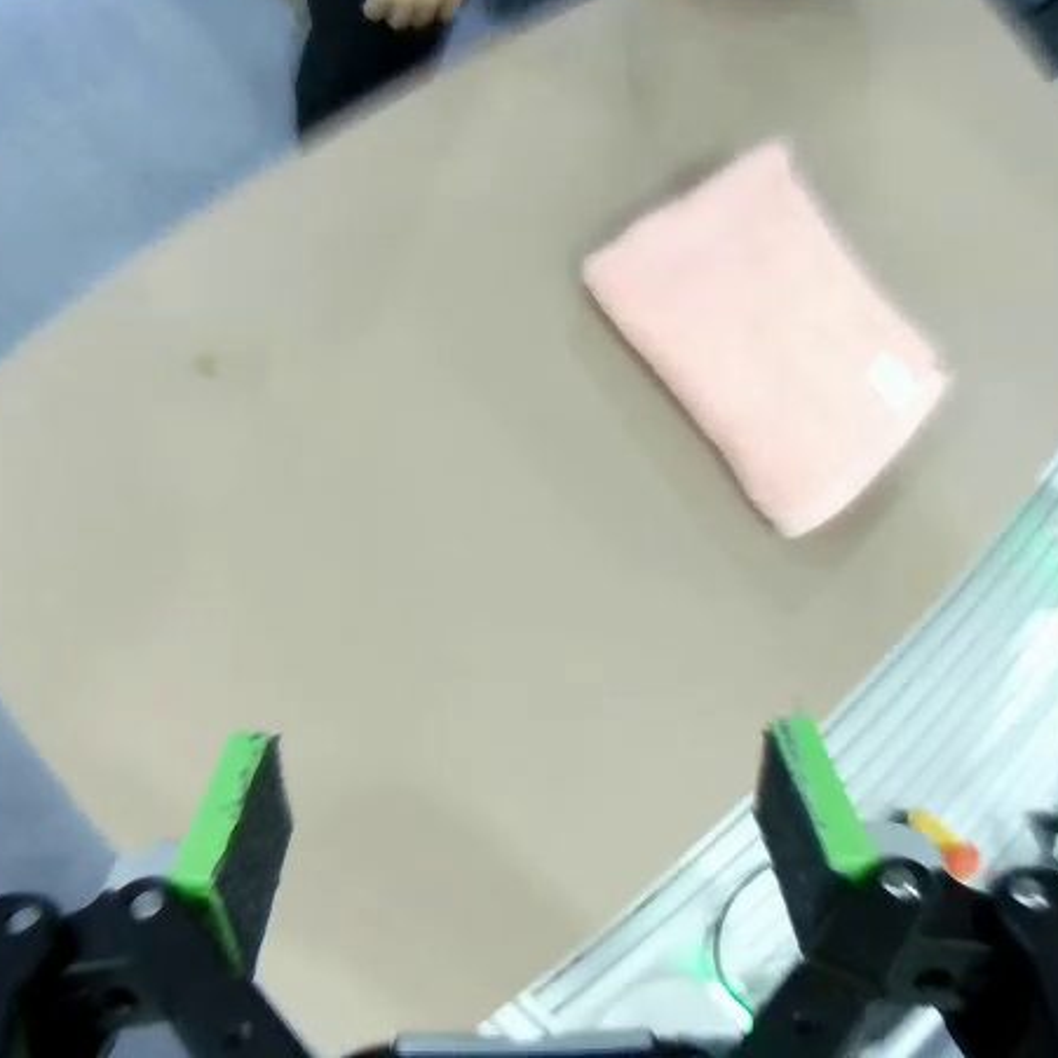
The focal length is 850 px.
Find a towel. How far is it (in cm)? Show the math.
Location: (733, 285)
Edge pixels: (674, 202), (876, 473)
Size in the image = √((876 − 674)² + (473 − 202)²) = 338 px
Physical size ≈ 24.8 cm
Depth = focal length × physical size ÷ size in the image = 850 × 24.8 ÷ 338 = 62.4 cm
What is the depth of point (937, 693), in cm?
82.3
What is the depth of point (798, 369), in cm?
59.4
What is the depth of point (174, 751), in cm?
53.2
